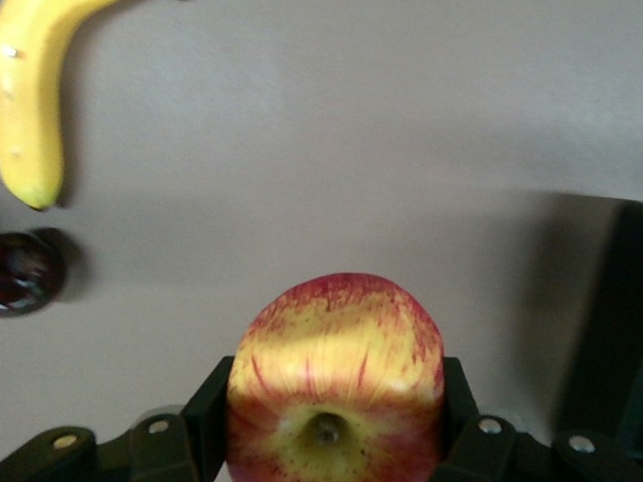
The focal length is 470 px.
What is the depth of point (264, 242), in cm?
36.6
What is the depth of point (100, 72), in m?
0.336
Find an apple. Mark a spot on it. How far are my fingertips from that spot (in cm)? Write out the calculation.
Where the fingertips would meet: pixel (339, 393), depth: about 16.4 cm
Apple: pixel (337, 386), depth: about 12.0 cm
Forward = object depth - fingertip depth = 12.0 - 16.4 = -4.4 cm
Right of the fingertips: about 0.2 cm
Down from the fingertips: about -1.9 cm
Total distance = sqrt(forward^2 + right^2 + down^2) = sqrt((-4.4)^2 + 0.2^2 + (-1.9)^2) = 4.8 cm
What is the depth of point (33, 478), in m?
0.092
